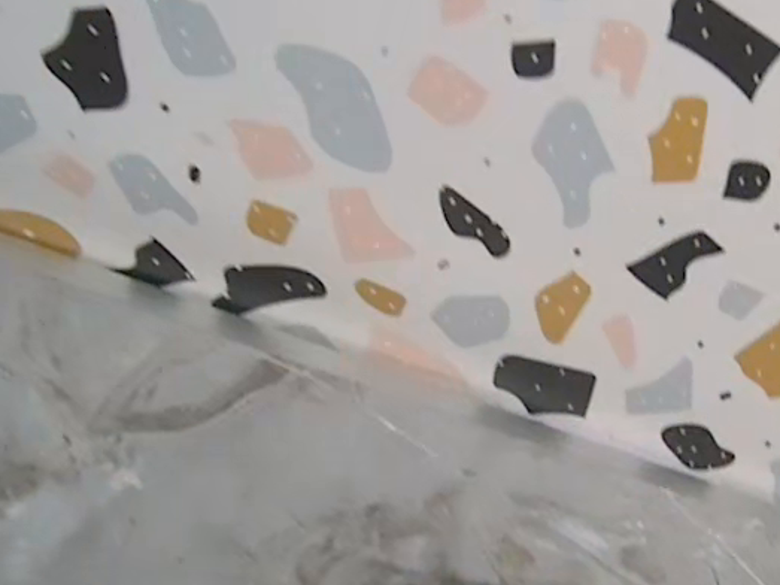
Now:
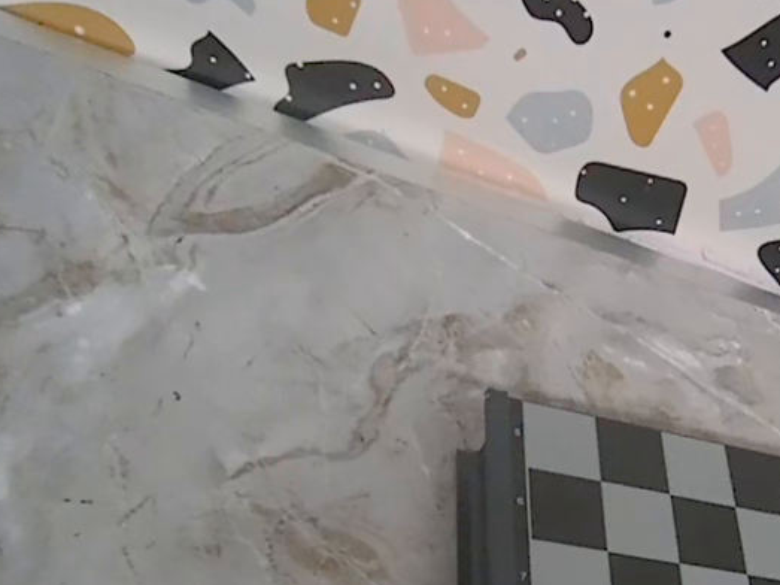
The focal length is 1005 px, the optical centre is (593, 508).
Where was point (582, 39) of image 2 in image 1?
[500, 253]
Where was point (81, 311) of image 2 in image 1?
[21, 512]
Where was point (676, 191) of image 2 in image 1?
[586, 381]
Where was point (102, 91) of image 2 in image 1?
[49, 295]
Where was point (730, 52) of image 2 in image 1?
[633, 268]
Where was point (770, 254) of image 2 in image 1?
[672, 436]
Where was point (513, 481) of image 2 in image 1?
out of view
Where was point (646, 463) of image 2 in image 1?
out of view
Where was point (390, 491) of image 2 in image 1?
out of view
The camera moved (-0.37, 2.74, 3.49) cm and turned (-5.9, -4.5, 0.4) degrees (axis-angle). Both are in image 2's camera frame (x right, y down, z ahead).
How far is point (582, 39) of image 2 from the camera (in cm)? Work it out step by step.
In image 1: (500, 253)
Lens distortion: small, but non-square pixels can throw off triangulation
Depth by eye ~ 44.4 cm
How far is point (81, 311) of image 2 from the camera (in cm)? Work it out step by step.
In image 1: (21, 512)
Lens distortion: small, but non-square pixels can throw off triangulation
Depth by eye ~ 34.7 cm
